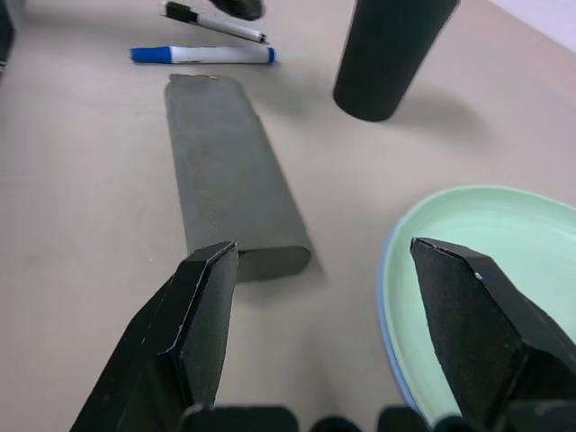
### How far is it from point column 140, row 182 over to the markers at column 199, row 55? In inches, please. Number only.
5.9

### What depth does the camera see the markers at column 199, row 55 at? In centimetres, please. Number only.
30.3

